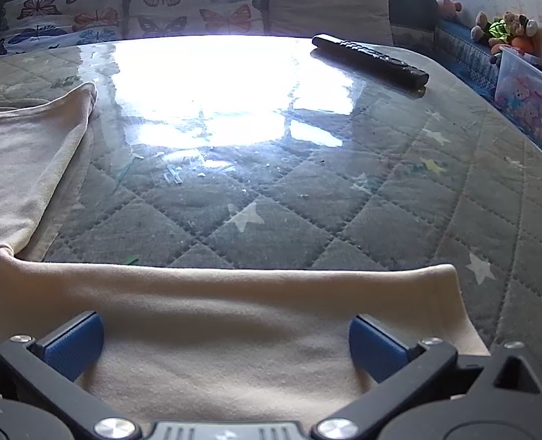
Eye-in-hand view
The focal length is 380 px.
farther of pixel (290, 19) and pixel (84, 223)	pixel (290, 19)
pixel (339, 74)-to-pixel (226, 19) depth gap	107 centimeters
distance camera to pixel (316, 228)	21 centimeters
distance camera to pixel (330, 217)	22 centimeters
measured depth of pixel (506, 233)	23 centimeters
